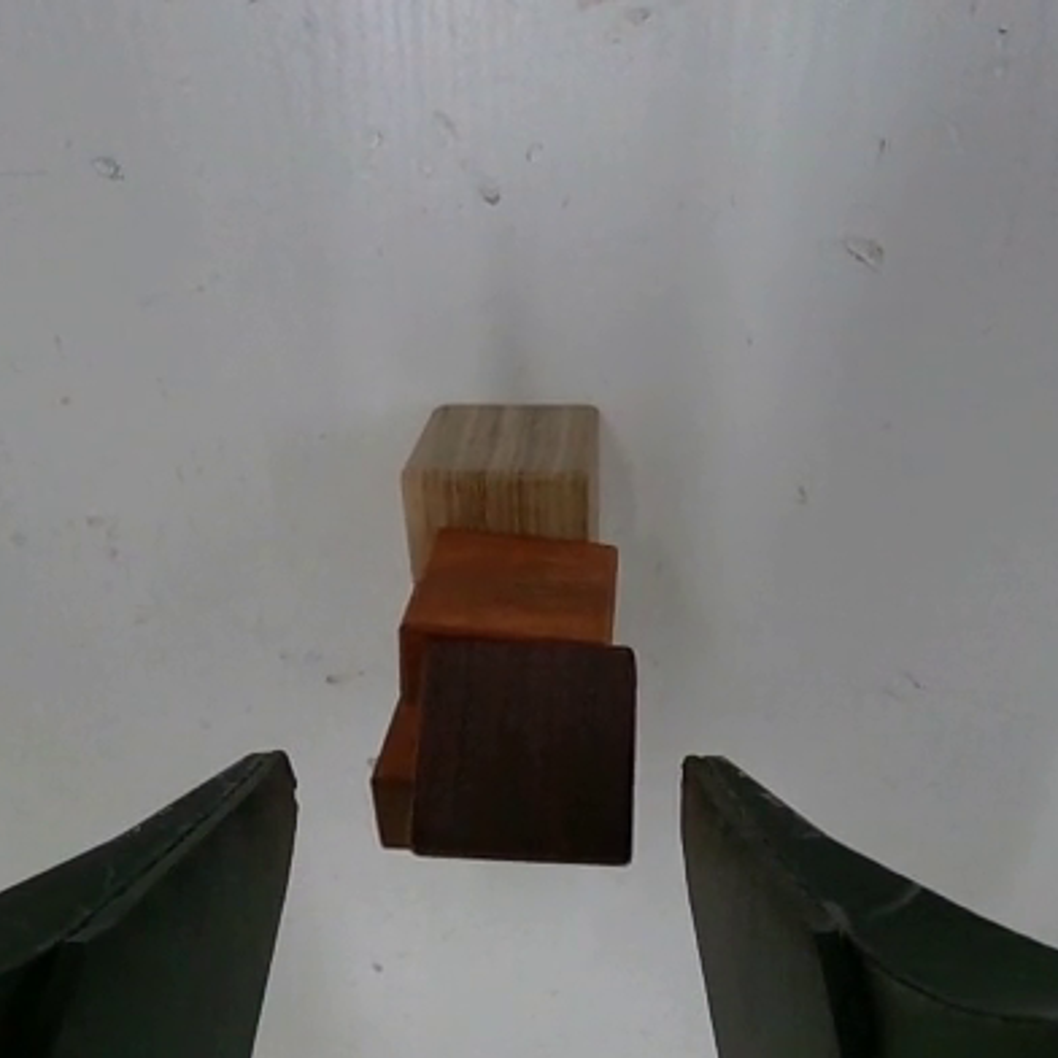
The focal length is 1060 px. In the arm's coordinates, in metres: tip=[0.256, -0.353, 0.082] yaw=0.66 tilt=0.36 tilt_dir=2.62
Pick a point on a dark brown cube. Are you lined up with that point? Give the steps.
Dark brown cube: pixel (527, 721)
Spot straight below the gripper: (479, 777)
Offset right in the picture ≈ 0.007 m
Offset up in the picture ≈ 0.009 m
Picture right, in the arm's axes = (cos(yaw), sin(yaw)) = (cos(0.66), sin(0.66)) = (0.790, 0.613)
Picture up, in the arm's axes = (-sin(yaw), cos(yaw)) = (-0.613, 0.790)
Move = offset right × picture right + offset up × picture up = 0.007 × (0.790, 0.613) + 0.009 × (-0.613, 0.790) = (0.000, 0.011) m
Goal = tip + move = (0.256, -0.353) + (0.000, 0.011) = (0.256, -0.342) m
Distance to move = √(0.000² + 0.011²) = 0.011 m
Lined up (within 0.02 m)? 0.011 < 0.02, so yes
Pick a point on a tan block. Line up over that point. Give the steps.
Tan block: pixel (508, 470)
Spot straight below the gripper: (479, 777)
Offset right in the picture ≈ -0.001 m
Offset up in the picture ≈ 0.031 m
Picture right, in the arm's axes = (cos(yaw), sin(yaw)) = (cos(0.66), sin(0.66)) = (0.790, 0.613)
Picture up, in the arm's axes = (-sin(yaw), cos(yaw)) = (-0.613, 0.790)
Move = offset right × picture right + offset up × picture up = -0.001 × (0.790, 0.613) + 0.031 × (-0.613, 0.790) = (-0.020, 0.024) m
Goal = tip + move = (0.256, -0.353) + (-0.020, 0.024) = (0.236, -0.329) m
Distance to move = √((-0.020)² + 0.024²) = 0.031 m
Lined up to begin with (within 0.02 m)? 0.031 ≥ 0.02, so no
